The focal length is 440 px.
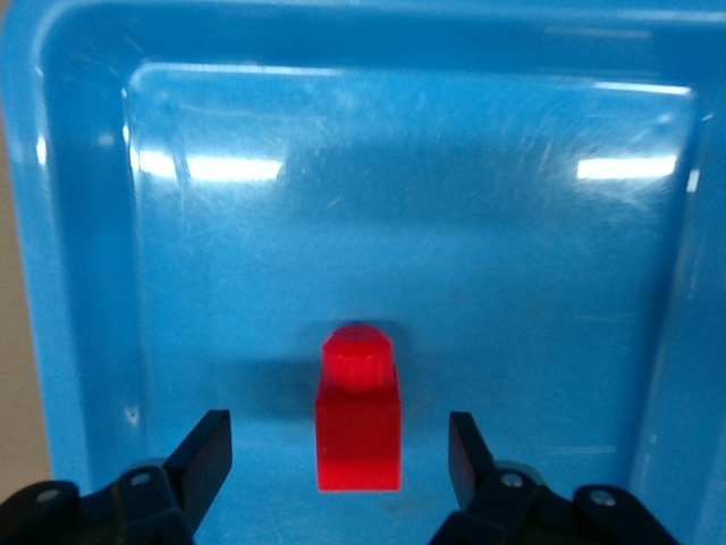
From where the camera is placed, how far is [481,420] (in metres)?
0.194

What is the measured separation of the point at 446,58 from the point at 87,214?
0.137m

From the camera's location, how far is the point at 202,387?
189 mm

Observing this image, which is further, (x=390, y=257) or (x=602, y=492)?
(x=390, y=257)

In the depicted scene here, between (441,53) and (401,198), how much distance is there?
5.2 cm

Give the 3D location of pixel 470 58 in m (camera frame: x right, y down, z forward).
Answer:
(0.036, -0.076, 0.152)

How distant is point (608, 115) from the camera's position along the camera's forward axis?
0.163m

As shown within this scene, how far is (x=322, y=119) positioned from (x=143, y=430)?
0.495 feet

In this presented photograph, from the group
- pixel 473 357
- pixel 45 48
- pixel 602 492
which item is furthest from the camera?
pixel 473 357

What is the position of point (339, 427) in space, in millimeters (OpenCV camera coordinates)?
(-9, 52, 153)

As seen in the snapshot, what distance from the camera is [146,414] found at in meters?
0.189

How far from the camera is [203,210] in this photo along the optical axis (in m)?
0.171

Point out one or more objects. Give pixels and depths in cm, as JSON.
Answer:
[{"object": "small bright red plastic block", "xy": [359, 417], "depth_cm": 15.3}]

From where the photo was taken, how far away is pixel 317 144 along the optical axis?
16.6cm

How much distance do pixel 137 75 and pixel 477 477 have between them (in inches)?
6.84

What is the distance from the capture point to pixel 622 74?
0.512 feet

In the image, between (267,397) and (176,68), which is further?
(267,397)

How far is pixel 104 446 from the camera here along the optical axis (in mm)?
172
